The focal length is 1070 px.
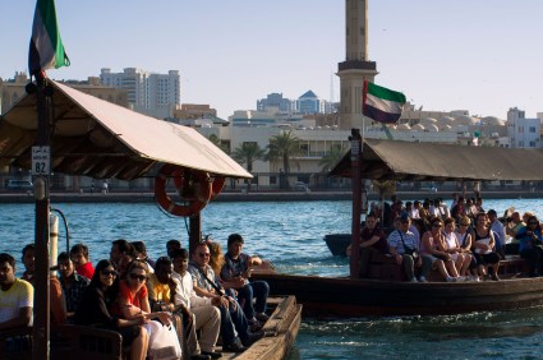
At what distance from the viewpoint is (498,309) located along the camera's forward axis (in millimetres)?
19558

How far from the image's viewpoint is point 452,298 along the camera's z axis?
18.7 meters

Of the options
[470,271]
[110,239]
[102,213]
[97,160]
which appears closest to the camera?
[97,160]

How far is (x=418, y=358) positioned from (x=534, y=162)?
9.88 metres

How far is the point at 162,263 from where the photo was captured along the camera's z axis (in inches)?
444

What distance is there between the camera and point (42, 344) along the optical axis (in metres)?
9.30

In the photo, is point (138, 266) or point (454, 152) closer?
point (138, 266)

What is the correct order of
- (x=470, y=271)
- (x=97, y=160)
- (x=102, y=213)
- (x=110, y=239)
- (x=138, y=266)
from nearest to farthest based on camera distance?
1. (x=138, y=266)
2. (x=97, y=160)
3. (x=470, y=271)
4. (x=110, y=239)
5. (x=102, y=213)

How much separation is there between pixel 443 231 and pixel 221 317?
840 centimetres

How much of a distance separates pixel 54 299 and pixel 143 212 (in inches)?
2732

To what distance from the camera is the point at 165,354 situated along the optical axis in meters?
10.6

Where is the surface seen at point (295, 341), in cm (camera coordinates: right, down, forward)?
(39, 255, 1692)

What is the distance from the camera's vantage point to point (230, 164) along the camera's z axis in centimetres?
1617

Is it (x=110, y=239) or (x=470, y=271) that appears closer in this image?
(x=470, y=271)

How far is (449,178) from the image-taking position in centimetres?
2054

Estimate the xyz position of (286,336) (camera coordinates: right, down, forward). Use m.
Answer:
(0.21, 2.13, 14.62)

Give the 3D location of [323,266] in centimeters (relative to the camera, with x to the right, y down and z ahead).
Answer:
(161, 265, 3287)

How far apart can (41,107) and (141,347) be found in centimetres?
230

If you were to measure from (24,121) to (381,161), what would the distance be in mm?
9164

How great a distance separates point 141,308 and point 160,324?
0.25 m

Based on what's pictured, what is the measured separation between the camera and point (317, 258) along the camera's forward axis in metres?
36.6

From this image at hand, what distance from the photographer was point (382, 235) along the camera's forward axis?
762 inches

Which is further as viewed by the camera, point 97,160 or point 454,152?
point 454,152
